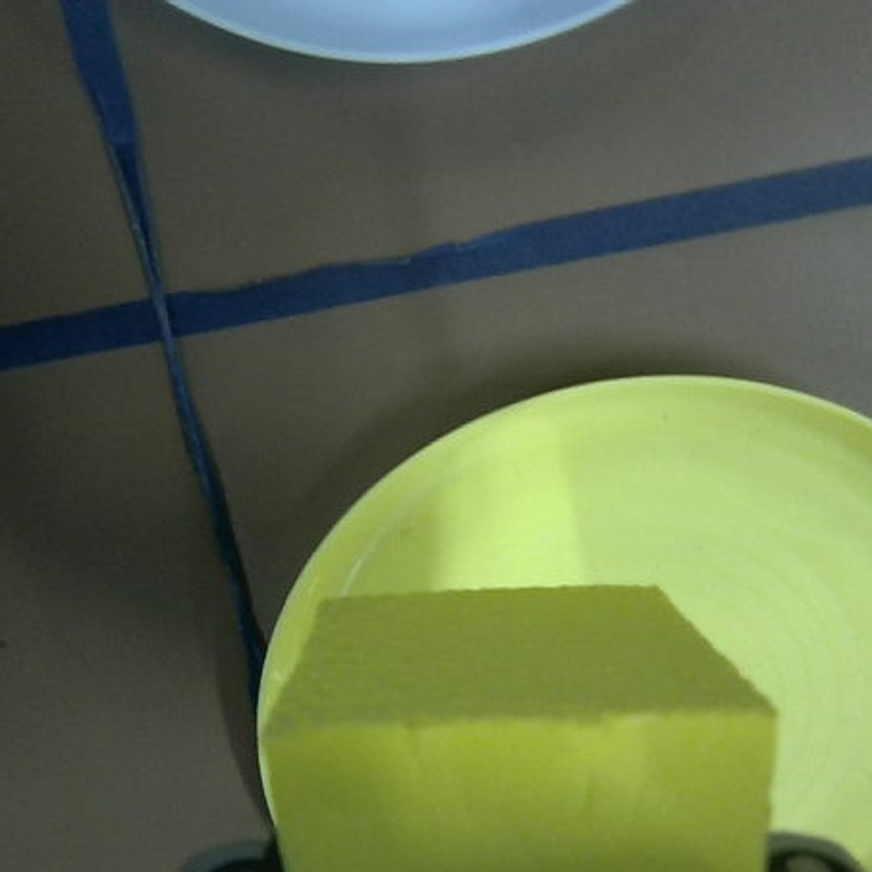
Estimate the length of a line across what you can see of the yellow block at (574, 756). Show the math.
Actual size ≈ 6.2 cm
Opposite edges: (267, 756), (774, 756)
Size in pixels = 774 - 267 = 507 px
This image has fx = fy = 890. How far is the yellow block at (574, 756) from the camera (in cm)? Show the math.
Depth = focal length * actual size / size in pixels = 890 * 6.2 / 507 = 10.9 cm
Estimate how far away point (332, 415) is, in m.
0.233
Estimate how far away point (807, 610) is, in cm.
23.8
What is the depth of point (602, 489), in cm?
22.9
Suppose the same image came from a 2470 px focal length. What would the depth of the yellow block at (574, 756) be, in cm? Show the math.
Depth = focal length * actual size / size in pixels = 2470 * 6.2 / 507 = 30.2 cm
